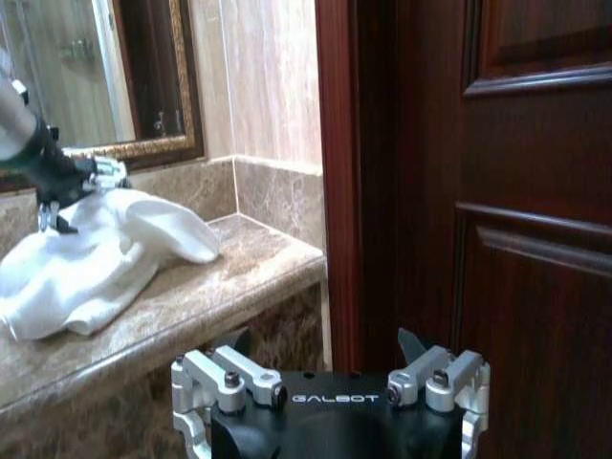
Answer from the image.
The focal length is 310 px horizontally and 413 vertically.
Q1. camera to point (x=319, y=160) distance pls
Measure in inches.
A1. 23.1 inches

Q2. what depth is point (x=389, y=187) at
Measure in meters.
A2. 0.569 meters

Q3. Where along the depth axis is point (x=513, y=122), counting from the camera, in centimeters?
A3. 41.6 centimeters

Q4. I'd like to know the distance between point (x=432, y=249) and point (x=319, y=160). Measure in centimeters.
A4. 23.7 centimeters

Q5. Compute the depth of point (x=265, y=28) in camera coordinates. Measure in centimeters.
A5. 65.4 centimeters

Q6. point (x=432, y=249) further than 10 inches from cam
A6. yes

